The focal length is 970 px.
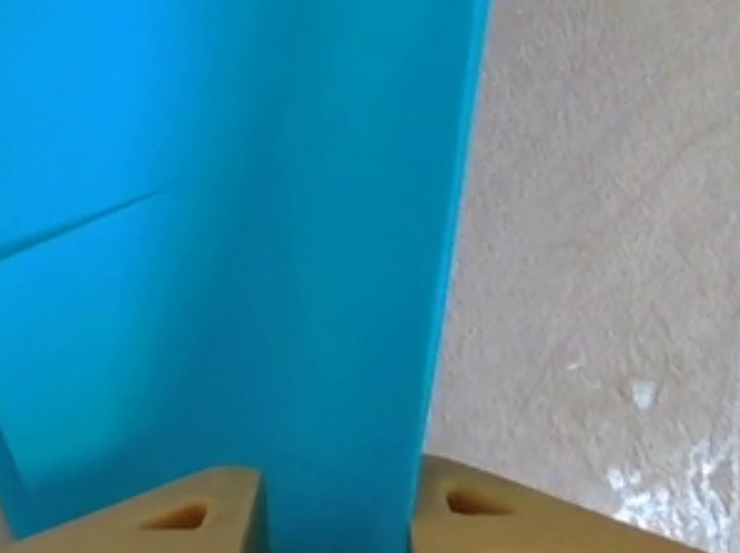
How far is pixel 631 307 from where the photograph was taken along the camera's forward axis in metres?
0.12

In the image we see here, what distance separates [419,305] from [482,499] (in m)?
0.02

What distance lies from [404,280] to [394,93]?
0.02m

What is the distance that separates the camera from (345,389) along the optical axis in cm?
9.6

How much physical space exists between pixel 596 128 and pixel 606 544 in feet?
0.22

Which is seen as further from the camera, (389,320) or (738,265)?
(738,265)

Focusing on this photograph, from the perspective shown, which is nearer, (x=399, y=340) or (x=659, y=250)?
(x=399, y=340)

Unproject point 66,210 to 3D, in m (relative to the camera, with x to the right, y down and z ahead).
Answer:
(-0.032, -0.007, 0.100)

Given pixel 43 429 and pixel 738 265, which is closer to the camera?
pixel 43 429

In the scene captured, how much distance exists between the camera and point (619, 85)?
0.13 meters

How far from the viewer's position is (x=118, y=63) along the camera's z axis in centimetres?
10.3

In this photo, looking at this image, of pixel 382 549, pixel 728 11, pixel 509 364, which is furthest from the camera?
pixel 728 11

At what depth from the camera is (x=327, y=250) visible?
0.332 feet

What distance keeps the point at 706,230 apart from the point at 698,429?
2.6 centimetres

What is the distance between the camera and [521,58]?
0.13 m

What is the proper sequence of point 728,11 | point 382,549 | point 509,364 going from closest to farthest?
point 382,549, point 509,364, point 728,11

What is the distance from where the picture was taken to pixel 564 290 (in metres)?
0.12

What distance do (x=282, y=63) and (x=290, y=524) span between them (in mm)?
50

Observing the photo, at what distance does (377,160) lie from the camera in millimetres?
103

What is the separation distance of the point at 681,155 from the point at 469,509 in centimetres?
6.9

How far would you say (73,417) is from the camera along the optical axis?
0.316 ft

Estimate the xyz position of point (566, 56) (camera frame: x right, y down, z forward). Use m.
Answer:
(0.027, -0.030, 0.130)

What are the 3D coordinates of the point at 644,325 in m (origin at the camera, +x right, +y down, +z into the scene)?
(0.034, 0.006, 0.125)
